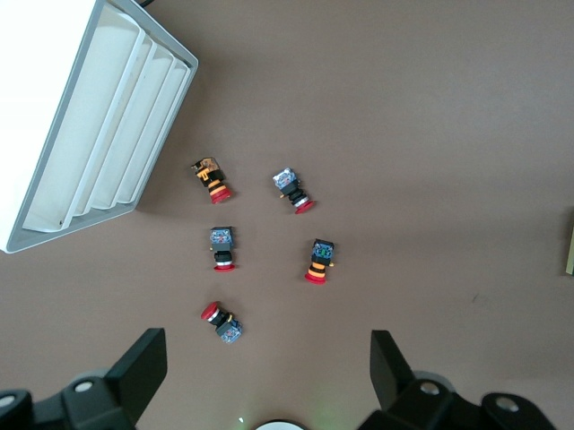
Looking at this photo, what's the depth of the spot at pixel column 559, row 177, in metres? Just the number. 0.603
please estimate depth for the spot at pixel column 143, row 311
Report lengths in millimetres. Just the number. 667
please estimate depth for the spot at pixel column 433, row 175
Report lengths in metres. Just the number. 0.606
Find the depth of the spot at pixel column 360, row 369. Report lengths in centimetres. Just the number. 67.9
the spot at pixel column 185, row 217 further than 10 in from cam yes
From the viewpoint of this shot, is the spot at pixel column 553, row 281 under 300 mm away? no
